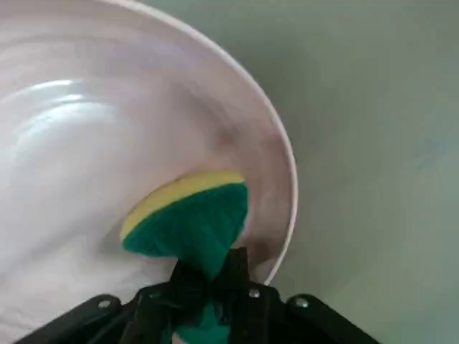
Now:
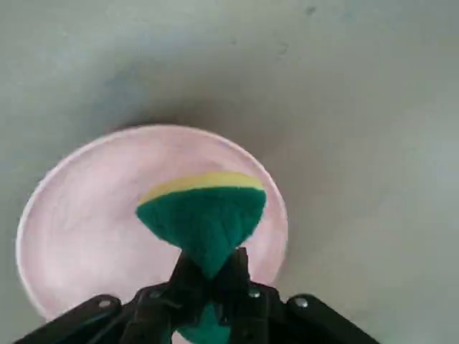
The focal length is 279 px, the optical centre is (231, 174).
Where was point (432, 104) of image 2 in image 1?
out of view
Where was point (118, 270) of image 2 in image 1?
[36, 259]
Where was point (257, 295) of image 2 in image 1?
on the gripper
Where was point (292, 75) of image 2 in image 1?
out of view
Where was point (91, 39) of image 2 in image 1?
out of view
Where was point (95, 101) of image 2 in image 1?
out of view
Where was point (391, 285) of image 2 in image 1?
[433, 277]
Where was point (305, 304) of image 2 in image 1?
on the gripper
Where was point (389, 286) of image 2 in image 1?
[429, 278]
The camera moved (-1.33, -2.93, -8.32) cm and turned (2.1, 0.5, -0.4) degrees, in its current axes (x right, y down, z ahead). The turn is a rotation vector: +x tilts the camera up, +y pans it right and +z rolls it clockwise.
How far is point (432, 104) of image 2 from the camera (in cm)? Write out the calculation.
Same point in image 1: out of view, so can't triangulate
Depth by eye ≈ 25.3 cm
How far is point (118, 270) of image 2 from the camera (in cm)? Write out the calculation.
Same point in image 1: (36, 259)
Lens distortion: small
Corrected for the turn = (36, 259) rotated by (-2.1, -0.5, 0.4) degrees = (29, 269)
Parallax in x = 29 - 118 = -89 px
Pixels from centre = 29 - 231 = -202 px
Depth = (focal length × move right - pixels from centre × move ahead) / parallax = (279 × (-1.33) - (-202) × (-8.32)) / (-89) = (-371.07 - 1680.64) / (-89) = -2051.71 / (-89) = 23.1 cm
